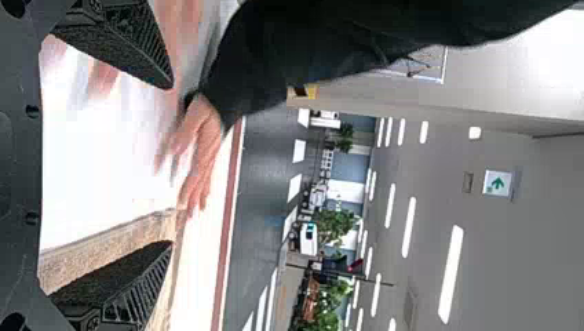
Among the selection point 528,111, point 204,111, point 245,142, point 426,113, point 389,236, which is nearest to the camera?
point 204,111

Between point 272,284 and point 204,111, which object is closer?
point 204,111

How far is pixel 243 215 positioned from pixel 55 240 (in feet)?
11.318

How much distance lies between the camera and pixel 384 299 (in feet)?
25.274

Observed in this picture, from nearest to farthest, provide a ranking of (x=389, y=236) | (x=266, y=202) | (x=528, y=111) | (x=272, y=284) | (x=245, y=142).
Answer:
1. (x=528, y=111)
2. (x=245, y=142)
3. (x=266, y=202)
4. (x=272, y=284)
5. (x=389, y=236)

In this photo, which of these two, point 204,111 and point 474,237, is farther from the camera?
point 474,237

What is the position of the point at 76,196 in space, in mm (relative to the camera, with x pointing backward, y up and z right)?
(-270, -29, -197)

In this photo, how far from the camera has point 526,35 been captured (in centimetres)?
187.0

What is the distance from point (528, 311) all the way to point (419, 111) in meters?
1.862

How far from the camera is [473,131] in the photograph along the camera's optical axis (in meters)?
3.815

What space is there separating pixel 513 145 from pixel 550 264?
1.186 metres

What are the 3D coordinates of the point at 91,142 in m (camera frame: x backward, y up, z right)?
(-0.279, 0.020, -0.189)

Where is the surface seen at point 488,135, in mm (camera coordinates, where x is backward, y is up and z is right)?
(-3446, 331, 2284)

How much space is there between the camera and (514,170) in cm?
284.6

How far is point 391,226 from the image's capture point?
817.6cm

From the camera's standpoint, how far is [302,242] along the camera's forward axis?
7.347 metres

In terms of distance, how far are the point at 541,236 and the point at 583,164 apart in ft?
2.121

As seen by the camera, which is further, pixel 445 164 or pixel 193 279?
pixel 445 164

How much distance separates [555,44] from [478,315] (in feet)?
8.782

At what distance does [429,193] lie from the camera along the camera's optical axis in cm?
540.8

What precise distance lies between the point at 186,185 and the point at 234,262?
10.932 feet

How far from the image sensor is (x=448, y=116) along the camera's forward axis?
7.476 ft

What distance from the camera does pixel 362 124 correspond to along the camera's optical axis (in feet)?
43.526
